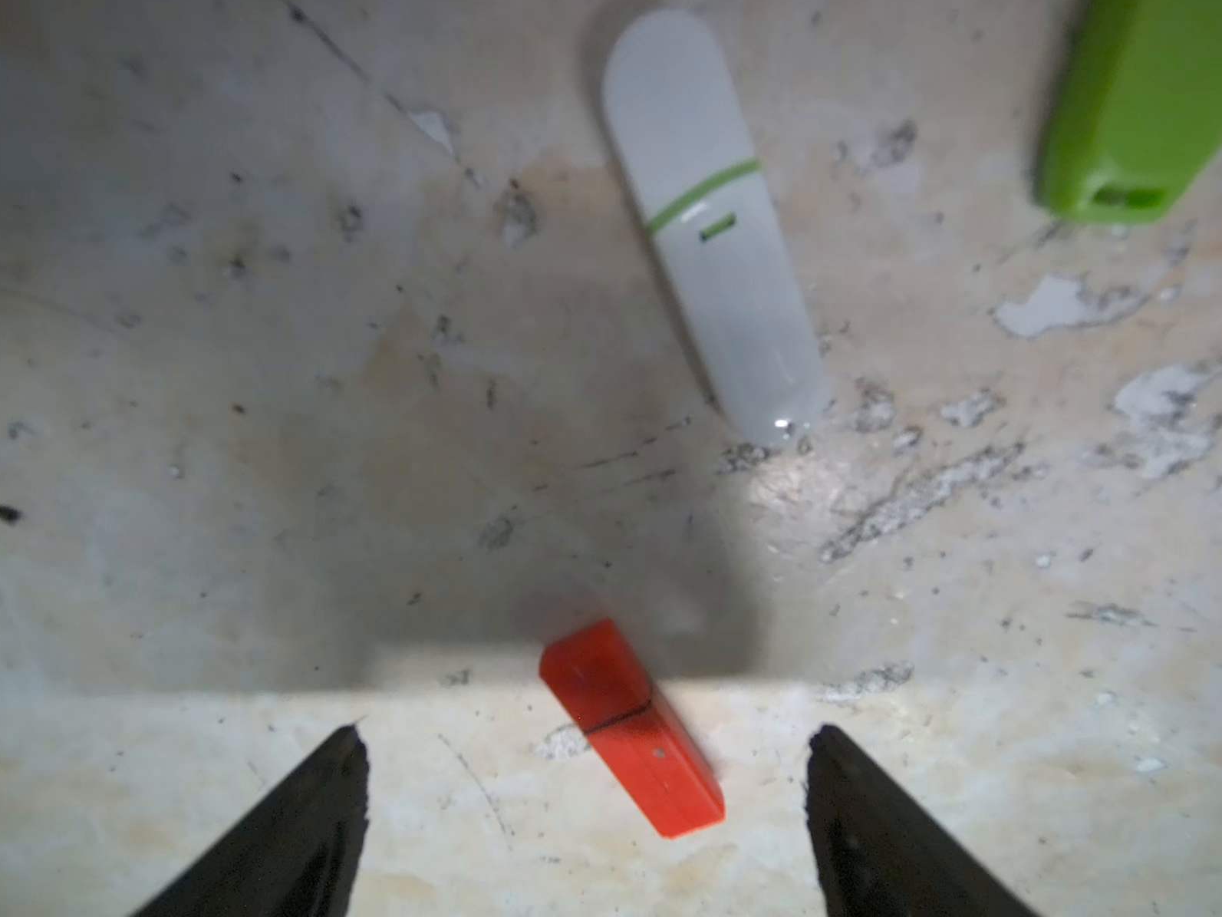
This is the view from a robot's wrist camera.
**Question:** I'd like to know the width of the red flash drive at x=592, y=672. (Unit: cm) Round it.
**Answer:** 2cm.

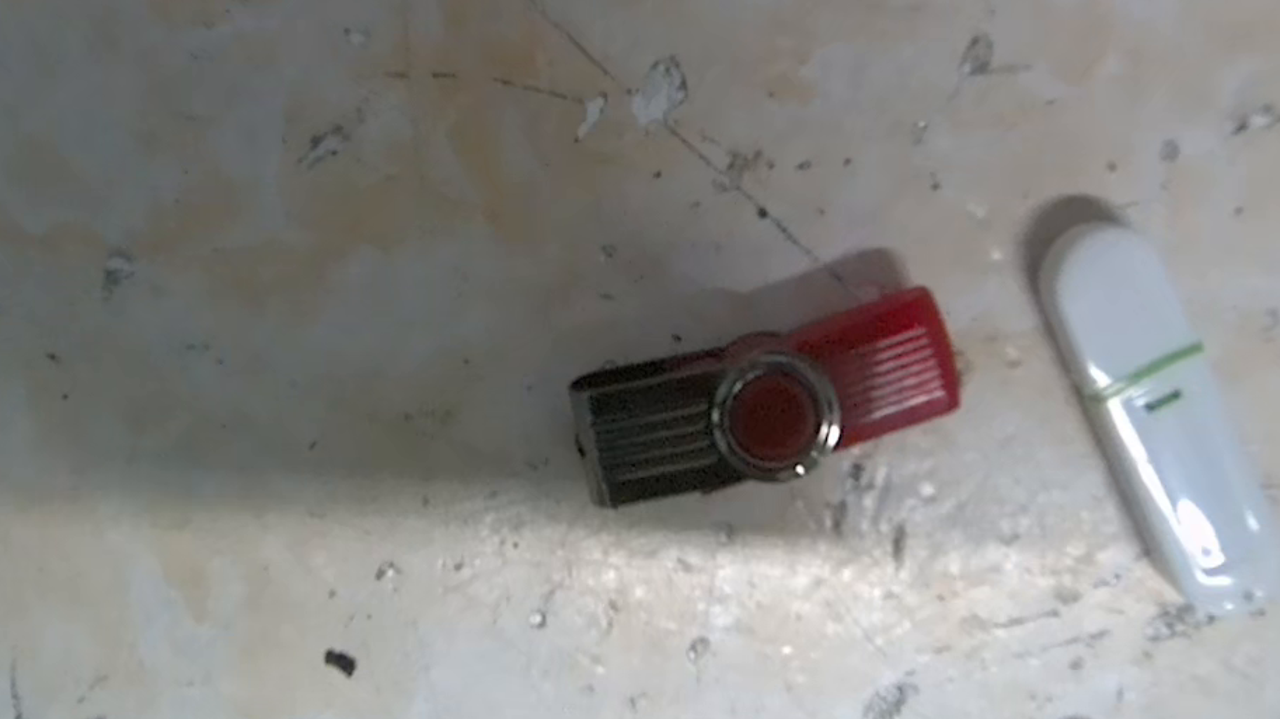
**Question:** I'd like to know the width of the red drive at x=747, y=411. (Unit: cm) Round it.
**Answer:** 2cm.

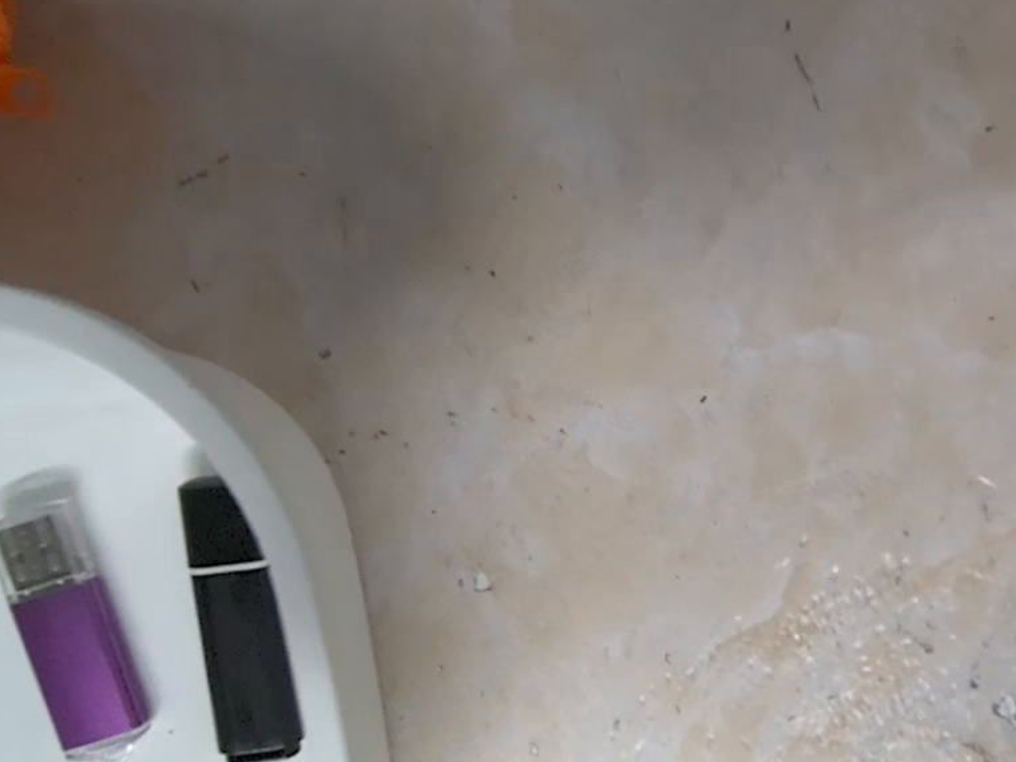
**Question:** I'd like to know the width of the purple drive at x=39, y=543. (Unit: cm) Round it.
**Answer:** 2cm.

